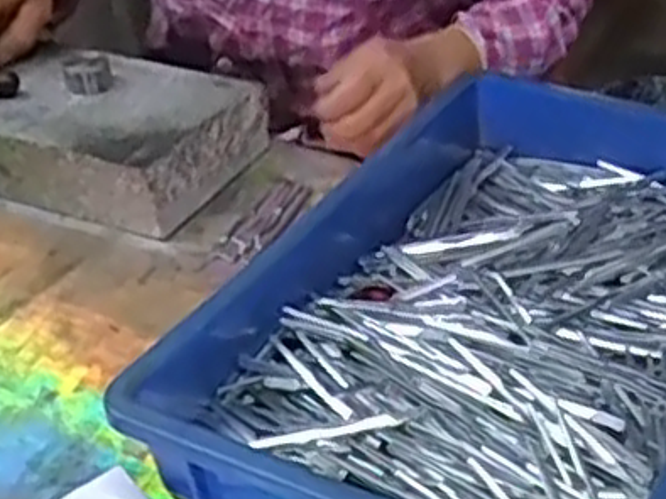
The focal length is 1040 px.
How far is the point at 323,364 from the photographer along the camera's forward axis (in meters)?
0.611

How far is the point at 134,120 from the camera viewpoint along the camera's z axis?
2.662ft

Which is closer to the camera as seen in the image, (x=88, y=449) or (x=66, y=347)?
(x=88, y=449)

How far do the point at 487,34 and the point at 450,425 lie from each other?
42.3cm

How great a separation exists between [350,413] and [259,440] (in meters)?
0.052

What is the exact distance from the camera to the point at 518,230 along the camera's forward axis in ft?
2.354

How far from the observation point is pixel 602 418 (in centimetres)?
55.8

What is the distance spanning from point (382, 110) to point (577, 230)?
6.52 inches

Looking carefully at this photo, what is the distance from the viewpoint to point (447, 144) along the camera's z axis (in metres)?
0.834

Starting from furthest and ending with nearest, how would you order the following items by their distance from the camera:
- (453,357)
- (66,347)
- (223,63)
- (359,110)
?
1. (223,63)
2. (359,110)
3. (66,347)
4. (453,357)

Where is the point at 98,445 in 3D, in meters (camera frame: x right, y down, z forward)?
(-0.132, 0.113, 0.614)

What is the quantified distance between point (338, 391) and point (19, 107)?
0.379 metres

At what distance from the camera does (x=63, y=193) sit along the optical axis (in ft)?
2.639

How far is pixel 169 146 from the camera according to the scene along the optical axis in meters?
0.781

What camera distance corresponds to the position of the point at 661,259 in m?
0.667

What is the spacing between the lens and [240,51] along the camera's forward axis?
948mm

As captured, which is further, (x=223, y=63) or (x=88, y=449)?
(x=223, y=63)

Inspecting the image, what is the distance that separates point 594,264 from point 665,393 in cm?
12.7

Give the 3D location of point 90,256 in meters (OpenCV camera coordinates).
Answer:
(-0.168, 0.006, 0.769)

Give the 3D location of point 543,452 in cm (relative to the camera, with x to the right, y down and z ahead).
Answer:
(11.1, 10.8, 53.8)

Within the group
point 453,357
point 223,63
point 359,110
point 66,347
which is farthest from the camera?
point 223,63

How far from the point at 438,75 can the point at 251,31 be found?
18.1 centimetres
